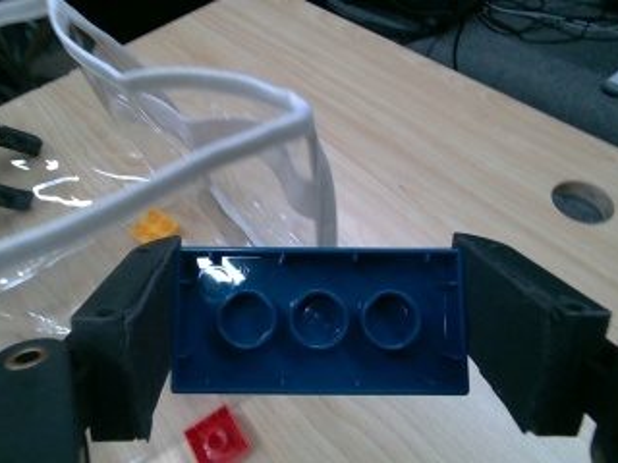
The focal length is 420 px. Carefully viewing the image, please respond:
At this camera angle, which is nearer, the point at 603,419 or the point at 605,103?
the point at 603,419

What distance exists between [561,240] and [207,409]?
1.027 ft

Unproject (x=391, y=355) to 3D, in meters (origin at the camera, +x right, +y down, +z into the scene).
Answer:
(0.017, 0.026, 0.090)

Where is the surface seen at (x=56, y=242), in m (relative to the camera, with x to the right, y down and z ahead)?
(-0.077, 0.003, 0.123)

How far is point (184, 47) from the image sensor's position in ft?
1.80

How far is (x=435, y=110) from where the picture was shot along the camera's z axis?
1.511 feet

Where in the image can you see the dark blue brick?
(317, 321)

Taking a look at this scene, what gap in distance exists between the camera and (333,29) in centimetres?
56.0

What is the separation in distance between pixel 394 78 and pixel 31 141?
40.9 cm

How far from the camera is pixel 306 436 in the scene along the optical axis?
0.28 meters

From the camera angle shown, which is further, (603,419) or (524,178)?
(524,178)

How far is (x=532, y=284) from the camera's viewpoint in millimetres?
76

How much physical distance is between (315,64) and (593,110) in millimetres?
1286

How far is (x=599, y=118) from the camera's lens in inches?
54.73

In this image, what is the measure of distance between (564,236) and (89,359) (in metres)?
0.39

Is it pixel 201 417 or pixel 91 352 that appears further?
pixel 201 417

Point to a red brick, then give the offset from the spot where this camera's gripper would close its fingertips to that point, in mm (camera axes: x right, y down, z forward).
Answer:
(219, 436), offset (-57, 122, 146)

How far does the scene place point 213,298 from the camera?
0.294 feet

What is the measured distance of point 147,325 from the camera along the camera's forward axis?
2.81 inches
